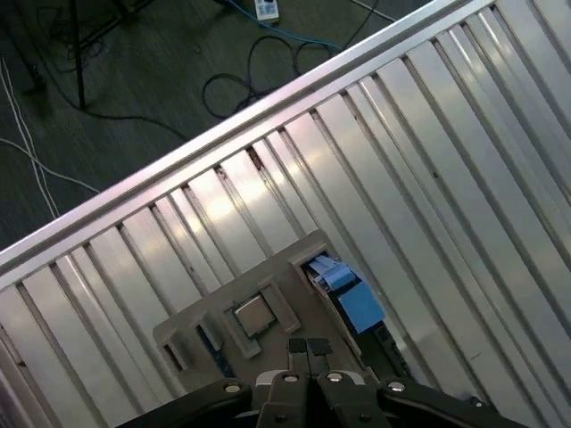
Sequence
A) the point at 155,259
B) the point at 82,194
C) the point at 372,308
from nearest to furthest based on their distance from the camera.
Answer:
the point at 372,308
the point at 155,259
the point at 82,194

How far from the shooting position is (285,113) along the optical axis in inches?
15.05

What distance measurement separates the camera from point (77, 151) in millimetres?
1202

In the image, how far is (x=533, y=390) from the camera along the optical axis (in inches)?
14.98

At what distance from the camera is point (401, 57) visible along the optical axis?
1.284 ft

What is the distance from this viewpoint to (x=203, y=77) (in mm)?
1222

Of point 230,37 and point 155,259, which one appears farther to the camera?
point 230,37

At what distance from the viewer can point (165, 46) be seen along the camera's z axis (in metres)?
1.218

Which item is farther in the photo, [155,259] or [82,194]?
[82,194]

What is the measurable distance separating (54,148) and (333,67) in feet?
3.843

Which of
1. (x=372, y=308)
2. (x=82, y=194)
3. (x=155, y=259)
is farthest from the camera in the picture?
(x=82, y=194)

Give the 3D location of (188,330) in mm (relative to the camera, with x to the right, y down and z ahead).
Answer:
(-97, 115, 360)

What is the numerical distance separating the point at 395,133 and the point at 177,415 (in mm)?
360

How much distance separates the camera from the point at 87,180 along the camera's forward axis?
1.200 metres

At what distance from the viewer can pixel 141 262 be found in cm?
37.4

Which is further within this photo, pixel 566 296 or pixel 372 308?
pixel 566 296

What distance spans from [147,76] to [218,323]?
1.116 metres

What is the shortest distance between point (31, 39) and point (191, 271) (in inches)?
51.43

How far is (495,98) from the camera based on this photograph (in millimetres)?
392

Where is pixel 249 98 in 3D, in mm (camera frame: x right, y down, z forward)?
(-118, -416, 1228)

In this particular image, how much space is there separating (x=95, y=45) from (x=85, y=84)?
13.8cm

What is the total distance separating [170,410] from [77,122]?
1.352 meters

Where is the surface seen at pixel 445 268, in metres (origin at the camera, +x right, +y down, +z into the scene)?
(0.177, 0.055, 0.384)
